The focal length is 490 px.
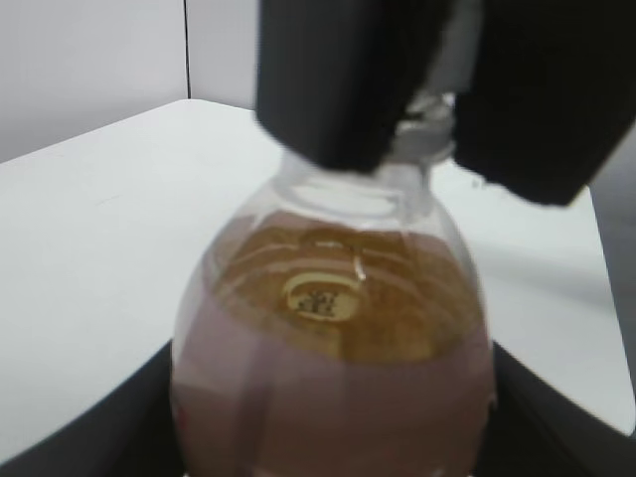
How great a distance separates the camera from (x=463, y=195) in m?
0.495

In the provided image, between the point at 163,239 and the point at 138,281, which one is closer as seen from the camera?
the point at 138,281

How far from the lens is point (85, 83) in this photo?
1.927ft

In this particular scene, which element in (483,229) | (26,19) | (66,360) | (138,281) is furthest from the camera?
(26,19)

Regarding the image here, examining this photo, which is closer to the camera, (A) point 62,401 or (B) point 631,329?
(A) point 62,401

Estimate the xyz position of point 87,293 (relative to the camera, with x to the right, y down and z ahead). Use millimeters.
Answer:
(-148, 46, 318)

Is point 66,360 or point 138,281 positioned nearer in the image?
point 66,360

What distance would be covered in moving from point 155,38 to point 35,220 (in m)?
0.356

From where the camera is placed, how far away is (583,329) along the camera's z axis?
0.332 meters

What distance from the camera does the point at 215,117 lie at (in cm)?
64.0

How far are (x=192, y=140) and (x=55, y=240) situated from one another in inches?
9.13

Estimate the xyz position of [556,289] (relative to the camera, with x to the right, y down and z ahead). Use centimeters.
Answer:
(17.9, 5.0, 36.9)

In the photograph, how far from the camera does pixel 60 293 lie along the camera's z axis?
1.038 ft

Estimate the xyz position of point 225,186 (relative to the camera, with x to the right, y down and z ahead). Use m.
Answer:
(-0.090, -0.035, 0.471)

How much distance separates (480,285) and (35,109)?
497 mm

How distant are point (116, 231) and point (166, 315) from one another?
0.373 feet

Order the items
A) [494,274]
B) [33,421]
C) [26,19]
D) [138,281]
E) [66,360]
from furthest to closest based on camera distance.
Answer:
[26,19], [494,274], [138,281], [66,360], [33,421]

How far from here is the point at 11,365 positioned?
0.262m

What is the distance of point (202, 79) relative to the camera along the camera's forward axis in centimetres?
70.3

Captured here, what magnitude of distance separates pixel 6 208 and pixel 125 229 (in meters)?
0.102

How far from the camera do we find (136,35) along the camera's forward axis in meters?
0.626

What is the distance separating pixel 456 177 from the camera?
0.530 meters

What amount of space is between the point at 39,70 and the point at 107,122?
110mm
